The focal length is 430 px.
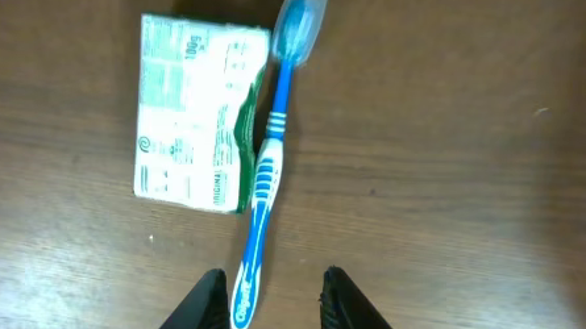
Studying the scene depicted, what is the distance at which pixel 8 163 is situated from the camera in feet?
0.768

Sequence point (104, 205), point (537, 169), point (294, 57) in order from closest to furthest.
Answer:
point (294, 57)
point (537, 169)
point (104, 205)

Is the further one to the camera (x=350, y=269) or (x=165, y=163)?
(x=350, y=269)

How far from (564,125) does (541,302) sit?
3.75 inches

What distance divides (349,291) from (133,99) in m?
0.176

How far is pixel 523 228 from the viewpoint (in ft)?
0.732

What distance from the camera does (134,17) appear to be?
20.7cm

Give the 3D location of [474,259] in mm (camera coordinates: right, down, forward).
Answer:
(95, 50, 230)

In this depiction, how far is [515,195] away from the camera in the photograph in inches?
8.61

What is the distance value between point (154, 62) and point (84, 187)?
0.311 feet

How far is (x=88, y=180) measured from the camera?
23.3 centimetres

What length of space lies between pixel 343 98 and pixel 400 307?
0.394ft

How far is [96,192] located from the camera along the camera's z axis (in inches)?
9.25

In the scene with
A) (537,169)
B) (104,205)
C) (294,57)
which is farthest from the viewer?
(104,205)

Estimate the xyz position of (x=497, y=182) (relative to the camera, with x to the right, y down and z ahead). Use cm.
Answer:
(10.2, 0.9, 21.8)

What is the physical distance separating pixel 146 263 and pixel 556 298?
22.3 centimetres

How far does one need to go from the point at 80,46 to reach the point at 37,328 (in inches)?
6.95

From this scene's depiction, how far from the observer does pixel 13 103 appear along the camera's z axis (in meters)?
0.224

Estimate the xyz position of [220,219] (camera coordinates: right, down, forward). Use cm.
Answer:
(-4.0, 2.9, 23.4)

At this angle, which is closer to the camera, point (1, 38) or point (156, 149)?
point (156, 149)

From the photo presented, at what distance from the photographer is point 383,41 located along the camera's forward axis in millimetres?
203

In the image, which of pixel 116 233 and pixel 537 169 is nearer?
pixel 537 169

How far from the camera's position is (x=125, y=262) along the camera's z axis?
246 mm
